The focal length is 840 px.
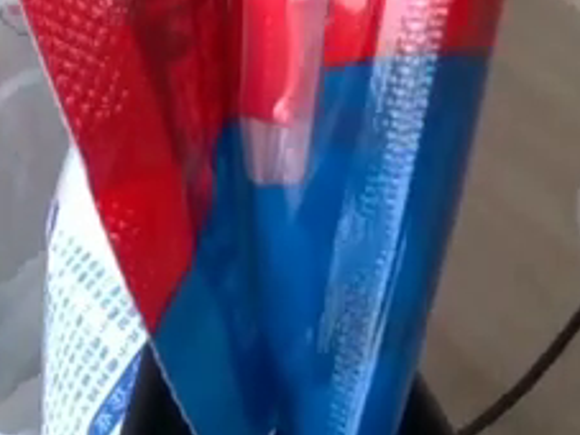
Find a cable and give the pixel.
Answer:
[550, 354]

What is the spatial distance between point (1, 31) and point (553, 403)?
32.4cm

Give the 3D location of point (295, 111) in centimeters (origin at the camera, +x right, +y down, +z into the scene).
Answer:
(0.0, -0.8, 6.3)

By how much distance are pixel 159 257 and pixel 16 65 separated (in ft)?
1.317

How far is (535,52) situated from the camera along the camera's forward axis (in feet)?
1.476

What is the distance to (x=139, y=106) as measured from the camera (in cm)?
6.0

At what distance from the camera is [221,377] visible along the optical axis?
64 mm

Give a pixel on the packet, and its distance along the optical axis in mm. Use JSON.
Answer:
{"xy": [335, 154], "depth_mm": 60}

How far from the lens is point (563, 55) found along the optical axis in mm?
448

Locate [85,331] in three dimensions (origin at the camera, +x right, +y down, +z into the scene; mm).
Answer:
(-31, 17, 123)

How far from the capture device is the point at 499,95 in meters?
0.434

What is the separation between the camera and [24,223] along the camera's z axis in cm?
37.8

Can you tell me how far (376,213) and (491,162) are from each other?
0.364m

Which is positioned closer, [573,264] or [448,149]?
[448,149]

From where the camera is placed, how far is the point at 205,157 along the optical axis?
0.064 m

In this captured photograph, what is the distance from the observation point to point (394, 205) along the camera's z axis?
0.185 feet

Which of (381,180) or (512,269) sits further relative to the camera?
(512,269)

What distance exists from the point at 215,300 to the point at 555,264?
33.6cm
